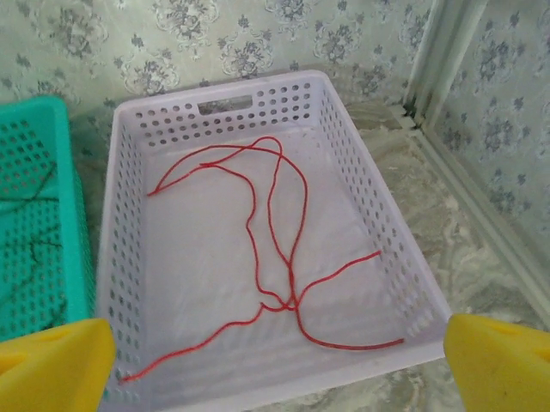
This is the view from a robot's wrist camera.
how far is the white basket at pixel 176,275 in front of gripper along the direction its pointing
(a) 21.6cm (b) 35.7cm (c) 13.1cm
(a) 21.6cm
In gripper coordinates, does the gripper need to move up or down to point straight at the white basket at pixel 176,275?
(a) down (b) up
(a) down
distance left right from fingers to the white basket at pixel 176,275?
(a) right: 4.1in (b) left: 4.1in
(b) left: 4.1in
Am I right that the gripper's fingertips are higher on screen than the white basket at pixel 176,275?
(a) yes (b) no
(b) no
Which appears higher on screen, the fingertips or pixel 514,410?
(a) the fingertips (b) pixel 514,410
(a) the fingertips
